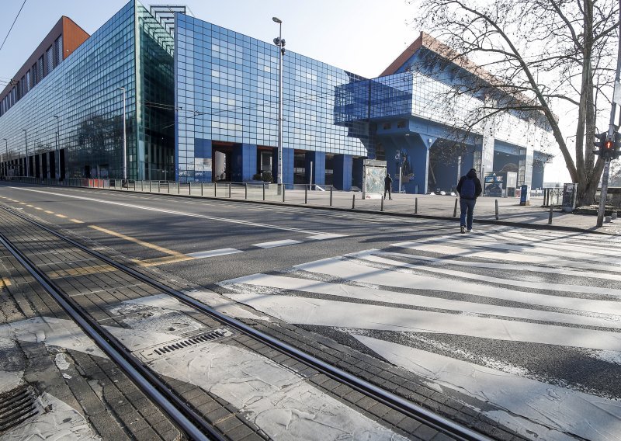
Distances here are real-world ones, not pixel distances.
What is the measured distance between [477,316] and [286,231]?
694cm

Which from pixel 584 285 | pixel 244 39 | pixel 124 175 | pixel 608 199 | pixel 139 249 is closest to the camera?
pixel 584 285

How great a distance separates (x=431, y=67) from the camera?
22.1m

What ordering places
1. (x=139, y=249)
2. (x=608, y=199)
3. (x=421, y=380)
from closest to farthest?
(x=421, y=380) → (x=139, y=249) → (x=608, y=199)

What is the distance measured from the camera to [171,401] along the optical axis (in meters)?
2.52

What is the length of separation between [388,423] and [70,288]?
455 cm

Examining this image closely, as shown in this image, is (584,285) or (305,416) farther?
(584,285)

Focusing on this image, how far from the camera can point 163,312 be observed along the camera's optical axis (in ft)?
13.5

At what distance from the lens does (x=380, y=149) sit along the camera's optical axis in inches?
3000

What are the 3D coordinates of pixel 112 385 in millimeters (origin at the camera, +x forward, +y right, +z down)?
(2686, -1435, 1199)

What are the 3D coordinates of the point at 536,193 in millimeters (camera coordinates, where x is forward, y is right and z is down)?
(70312, 43048, -5095)

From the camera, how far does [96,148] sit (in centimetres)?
6012

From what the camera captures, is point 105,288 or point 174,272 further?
point 174,272

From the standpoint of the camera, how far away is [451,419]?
2336 millimetres

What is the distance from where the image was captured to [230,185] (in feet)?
96.7

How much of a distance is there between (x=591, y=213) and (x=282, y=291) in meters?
20.9

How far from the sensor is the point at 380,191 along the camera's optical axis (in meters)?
30.6

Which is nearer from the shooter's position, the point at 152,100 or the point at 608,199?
the point at 608,199

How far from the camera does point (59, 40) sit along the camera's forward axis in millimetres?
75312

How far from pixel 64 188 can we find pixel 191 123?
59.1ft

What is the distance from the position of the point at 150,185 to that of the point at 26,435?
41.9 metres

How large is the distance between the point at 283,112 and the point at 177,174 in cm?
2114

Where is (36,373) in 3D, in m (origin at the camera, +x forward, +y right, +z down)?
(2.83, -2.10, 1.17)
